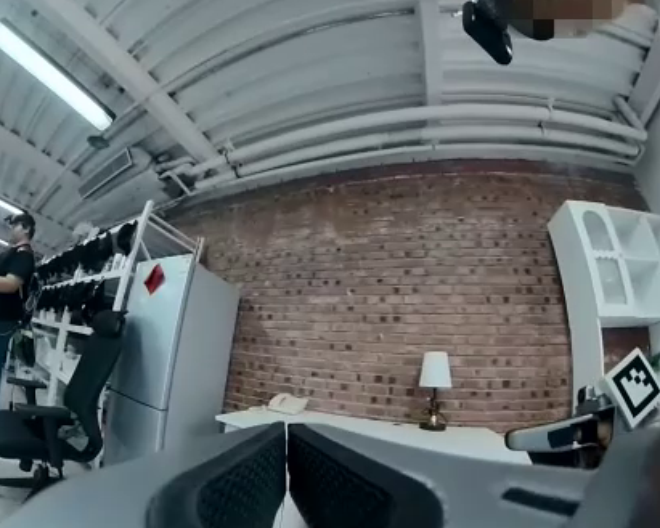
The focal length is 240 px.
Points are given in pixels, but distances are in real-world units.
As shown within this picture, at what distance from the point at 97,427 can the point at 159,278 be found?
0.87 meters

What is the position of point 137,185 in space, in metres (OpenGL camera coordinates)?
(-1.912, 0.900, -2.009)

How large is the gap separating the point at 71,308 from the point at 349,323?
7.446 feet

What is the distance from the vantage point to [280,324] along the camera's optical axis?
1.54 m

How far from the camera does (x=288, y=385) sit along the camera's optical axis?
4.420 ft

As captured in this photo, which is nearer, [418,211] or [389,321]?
[389,321]

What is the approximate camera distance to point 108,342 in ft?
2.90

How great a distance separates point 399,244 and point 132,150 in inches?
96.05

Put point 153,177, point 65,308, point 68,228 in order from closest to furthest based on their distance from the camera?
point 65,308, point 153,177, point 68,228

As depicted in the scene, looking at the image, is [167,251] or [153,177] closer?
[167,251]

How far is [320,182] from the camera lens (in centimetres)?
199.0

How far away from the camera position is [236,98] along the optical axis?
5.624 ft

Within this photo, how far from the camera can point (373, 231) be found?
1.68m

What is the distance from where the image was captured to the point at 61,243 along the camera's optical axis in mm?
2849

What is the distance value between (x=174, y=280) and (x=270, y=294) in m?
0.68

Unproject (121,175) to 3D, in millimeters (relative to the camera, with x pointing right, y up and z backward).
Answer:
(-2063, 1016, -1919)

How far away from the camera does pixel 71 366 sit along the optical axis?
3.654ft

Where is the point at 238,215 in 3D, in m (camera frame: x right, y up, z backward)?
(-0.794, 0.448, -2.063)

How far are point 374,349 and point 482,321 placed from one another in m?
0.64

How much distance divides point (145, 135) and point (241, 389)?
247.7 cm

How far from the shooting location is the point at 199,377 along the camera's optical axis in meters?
1.14

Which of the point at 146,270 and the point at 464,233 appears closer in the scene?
the point at 146,270

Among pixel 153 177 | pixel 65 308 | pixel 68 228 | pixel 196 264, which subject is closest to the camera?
pixel 196 264
